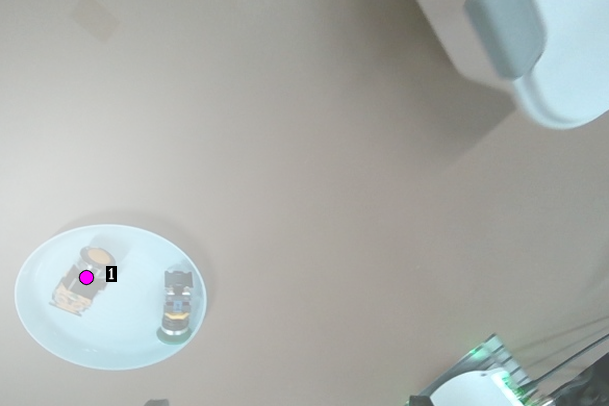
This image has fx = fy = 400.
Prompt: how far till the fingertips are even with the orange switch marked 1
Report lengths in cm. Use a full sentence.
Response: Depth-wise, along the approach, the orange switch marked 1 lies in front of the fingers by 23.5 centimetres.

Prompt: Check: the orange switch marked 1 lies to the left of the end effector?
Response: Yep

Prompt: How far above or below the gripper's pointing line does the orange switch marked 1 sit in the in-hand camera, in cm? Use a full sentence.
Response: Seen from the wrist camera, the orange switch marked 1 sits off the gripper axis vertically, at 1.7 centimetres up.

